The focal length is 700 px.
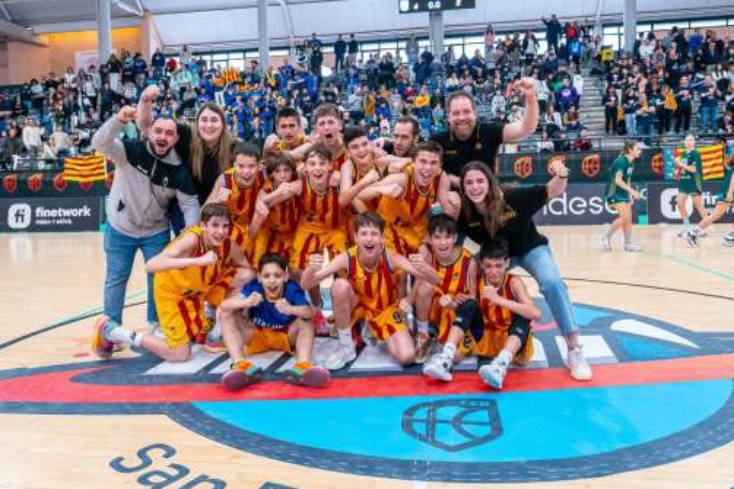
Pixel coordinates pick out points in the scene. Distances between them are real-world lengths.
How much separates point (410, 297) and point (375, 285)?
12.5 inches

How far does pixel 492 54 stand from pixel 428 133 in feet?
17.7

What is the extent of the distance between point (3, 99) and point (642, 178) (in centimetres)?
2255

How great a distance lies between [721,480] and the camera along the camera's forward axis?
2.72 m

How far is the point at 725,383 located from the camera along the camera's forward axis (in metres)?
3.93

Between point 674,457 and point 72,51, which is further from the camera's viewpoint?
point 72,51

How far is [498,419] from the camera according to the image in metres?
3.45

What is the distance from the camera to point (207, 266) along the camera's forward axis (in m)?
4.75

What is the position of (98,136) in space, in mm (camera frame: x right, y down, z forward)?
(-1768, -709, 4608)

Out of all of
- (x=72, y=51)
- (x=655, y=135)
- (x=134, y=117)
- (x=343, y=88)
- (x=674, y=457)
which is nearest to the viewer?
(x=674, y=457)

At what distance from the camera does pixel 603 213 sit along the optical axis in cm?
1490

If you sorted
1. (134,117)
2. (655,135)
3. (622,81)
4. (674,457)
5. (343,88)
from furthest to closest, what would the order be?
1. (343,88)
2. (622,81)
3. (655,135)
4. (134,117)
5. (674,457)

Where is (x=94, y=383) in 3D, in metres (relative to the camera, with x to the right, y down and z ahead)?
(-1.68, 0.85, 4.25)

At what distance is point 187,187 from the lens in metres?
4.97

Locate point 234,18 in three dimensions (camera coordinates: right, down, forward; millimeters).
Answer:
(-5818, -9892, 30864)

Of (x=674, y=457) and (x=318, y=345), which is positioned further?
(x=318, y=345)

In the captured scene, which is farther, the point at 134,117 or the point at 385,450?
the point at 134,117

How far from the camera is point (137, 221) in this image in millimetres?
5043

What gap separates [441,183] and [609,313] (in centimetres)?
228

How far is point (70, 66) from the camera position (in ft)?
106

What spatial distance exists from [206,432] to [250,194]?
2.06 meters

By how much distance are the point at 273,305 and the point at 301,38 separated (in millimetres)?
28503

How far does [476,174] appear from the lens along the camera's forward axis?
170 inches
